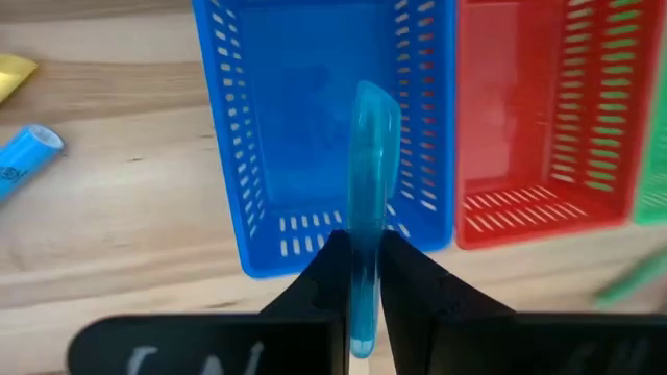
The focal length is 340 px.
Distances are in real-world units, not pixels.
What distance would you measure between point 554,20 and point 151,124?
26.1cm

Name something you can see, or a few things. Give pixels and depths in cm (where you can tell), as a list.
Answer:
- translucent blue marker [370,156]
- red bin [542,116]: 23.4 cm
- blue bin [324,136]: 21.3 cm

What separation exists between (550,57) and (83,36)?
28.2 cm

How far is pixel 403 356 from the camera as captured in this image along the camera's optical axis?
77 millimetres

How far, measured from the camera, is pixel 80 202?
0.202m

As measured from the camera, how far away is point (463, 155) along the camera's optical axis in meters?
0.232

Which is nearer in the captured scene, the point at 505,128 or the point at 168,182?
the point at 168,182

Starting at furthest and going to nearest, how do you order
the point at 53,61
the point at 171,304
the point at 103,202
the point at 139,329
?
the point at 171,304, the point at 103,202, the point at 53,61, the point at 139,329

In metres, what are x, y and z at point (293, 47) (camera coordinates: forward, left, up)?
(0.196, 0.025, 0.084)

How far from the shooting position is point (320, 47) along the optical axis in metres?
0.199

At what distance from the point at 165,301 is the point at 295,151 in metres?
0.136

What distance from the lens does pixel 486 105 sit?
0.226 m

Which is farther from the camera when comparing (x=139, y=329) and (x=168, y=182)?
(x=168, y=182)

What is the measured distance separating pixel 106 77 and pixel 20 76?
38mm

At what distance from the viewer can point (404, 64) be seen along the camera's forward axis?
19.7cm

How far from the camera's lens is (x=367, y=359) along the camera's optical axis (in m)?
0.269

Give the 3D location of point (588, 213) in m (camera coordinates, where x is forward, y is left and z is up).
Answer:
(0.207, -0.156, -0.014)

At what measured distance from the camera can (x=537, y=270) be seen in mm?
274
